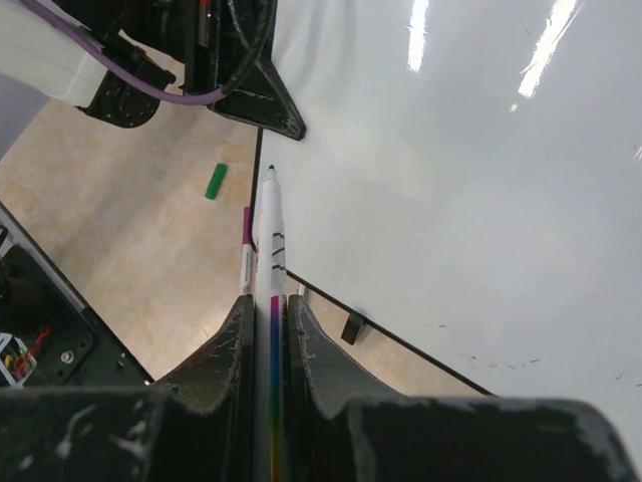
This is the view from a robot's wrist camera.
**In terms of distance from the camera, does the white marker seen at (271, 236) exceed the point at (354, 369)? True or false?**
true

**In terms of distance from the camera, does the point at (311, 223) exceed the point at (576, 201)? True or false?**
true

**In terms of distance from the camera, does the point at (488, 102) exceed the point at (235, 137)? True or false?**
false

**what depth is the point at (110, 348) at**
18.2 inches

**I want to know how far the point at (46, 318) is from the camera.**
18.9 inches

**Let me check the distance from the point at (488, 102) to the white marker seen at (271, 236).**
8.0 inches

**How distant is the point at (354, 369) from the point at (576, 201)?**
10.2 inches

